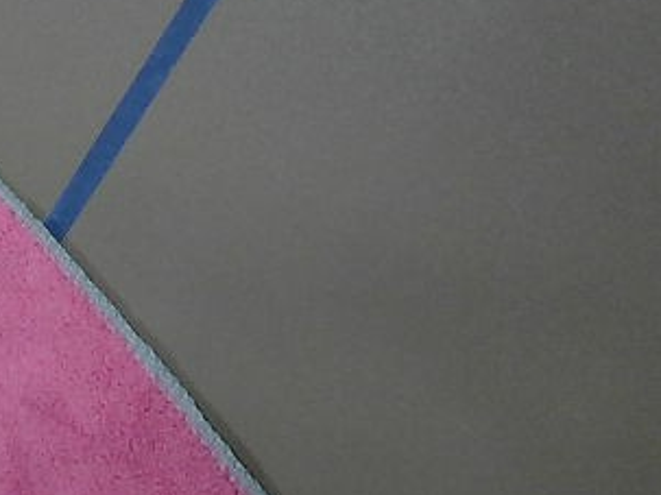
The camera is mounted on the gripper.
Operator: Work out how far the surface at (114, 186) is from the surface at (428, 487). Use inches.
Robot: Roughly 5.2 inches in a straight line.
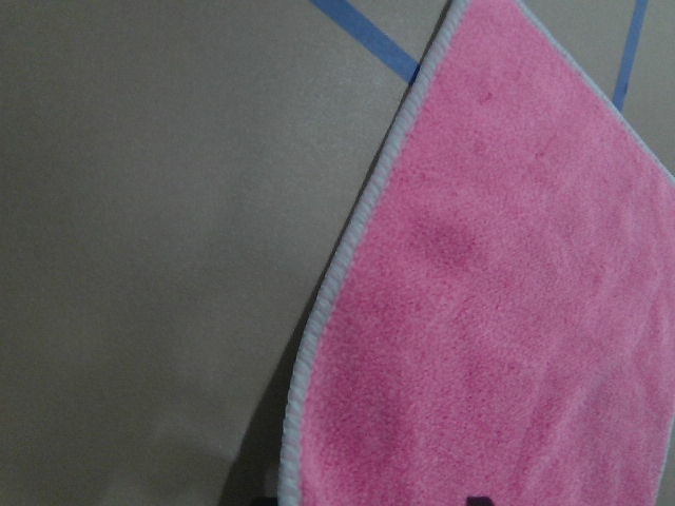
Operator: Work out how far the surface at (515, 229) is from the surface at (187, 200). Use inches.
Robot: Roughly 5.5 inches in a straight line.
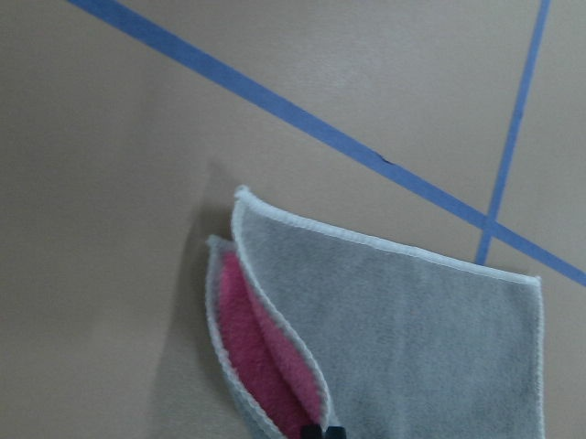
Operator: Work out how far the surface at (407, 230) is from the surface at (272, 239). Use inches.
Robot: Roughly 3.5 inches in a straight line.
